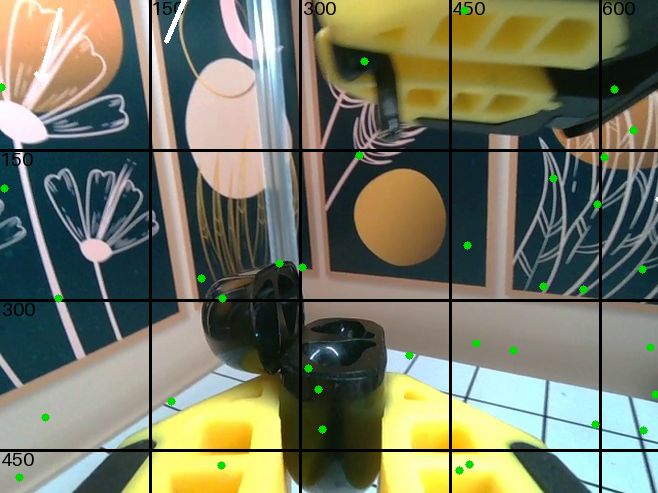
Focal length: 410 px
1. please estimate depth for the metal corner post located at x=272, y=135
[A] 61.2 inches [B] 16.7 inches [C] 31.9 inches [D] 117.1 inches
C
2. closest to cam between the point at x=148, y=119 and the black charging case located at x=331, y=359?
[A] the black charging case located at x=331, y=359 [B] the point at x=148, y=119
A
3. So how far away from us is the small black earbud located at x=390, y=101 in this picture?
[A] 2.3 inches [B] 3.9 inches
B
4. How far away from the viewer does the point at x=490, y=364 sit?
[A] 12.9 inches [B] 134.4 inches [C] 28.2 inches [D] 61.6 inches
C
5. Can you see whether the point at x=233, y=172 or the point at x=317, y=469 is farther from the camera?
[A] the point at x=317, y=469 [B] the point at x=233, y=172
B
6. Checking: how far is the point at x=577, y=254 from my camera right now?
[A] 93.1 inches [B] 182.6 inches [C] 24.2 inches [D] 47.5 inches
C
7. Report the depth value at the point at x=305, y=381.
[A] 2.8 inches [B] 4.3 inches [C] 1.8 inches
A
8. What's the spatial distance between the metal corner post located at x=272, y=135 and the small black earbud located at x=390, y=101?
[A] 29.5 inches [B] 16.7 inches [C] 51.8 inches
A
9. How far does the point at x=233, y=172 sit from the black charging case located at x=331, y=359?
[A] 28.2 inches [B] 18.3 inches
A
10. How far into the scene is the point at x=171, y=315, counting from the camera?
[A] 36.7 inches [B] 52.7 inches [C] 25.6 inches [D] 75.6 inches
C
